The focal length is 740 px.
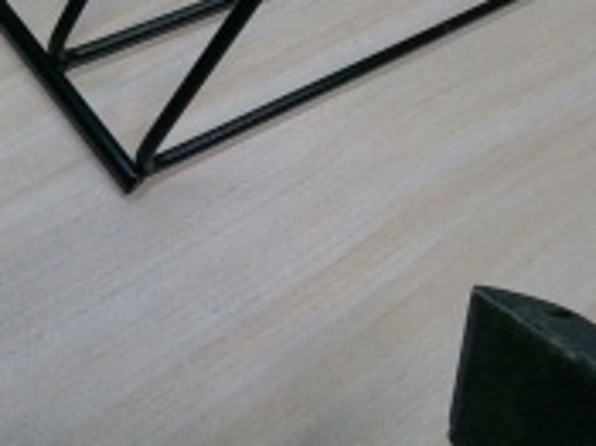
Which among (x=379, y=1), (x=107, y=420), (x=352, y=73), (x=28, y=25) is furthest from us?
(x=379, y=1)

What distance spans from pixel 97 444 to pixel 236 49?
0.102 m

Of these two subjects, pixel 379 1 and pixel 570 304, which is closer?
pixel 570 304

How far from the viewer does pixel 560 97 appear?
0.684 feet

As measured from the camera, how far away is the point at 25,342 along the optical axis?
12.5cm

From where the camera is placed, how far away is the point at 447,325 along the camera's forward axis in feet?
0.521

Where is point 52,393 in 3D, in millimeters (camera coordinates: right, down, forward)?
(-42, 30, 122)

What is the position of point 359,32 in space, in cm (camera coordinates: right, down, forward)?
(1.4, -4.8, 19.9)

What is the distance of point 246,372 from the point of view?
137mm

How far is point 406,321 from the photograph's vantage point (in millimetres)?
156

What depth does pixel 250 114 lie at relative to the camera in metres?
0.170

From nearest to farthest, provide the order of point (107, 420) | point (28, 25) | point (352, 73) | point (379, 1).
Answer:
point (107, 420) < point (28, 25) < point (352, 73) < point (379, 1)

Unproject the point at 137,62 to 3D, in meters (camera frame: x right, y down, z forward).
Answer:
(-0.037, -0.037, 0.170)

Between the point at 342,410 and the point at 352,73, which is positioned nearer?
the point at 342,410

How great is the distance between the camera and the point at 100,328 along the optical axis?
132 millimetres

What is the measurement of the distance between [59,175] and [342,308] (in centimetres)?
6.3

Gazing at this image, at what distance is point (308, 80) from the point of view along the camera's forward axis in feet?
0.602

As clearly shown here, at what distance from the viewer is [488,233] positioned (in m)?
0.176

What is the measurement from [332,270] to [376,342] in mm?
17

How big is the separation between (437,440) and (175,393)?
0.050 meters

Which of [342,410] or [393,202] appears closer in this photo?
[342,410]

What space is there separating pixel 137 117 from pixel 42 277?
0.150ft

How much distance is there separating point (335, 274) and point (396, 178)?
0.031 meters
